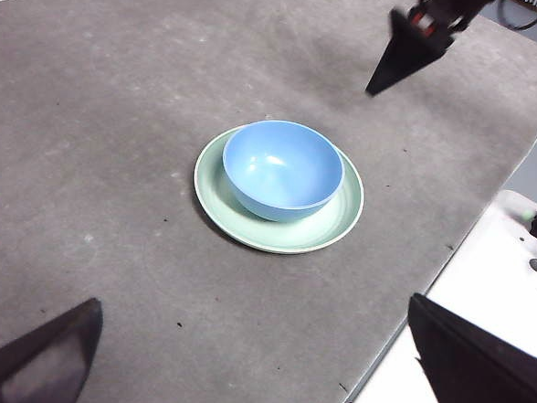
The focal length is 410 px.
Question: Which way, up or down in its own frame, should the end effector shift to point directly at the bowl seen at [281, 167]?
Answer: down

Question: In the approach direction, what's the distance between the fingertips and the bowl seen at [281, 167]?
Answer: approx. 15.7 inches

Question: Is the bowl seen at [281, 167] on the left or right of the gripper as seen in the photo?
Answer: right

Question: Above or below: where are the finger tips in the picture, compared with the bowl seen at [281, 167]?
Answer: below

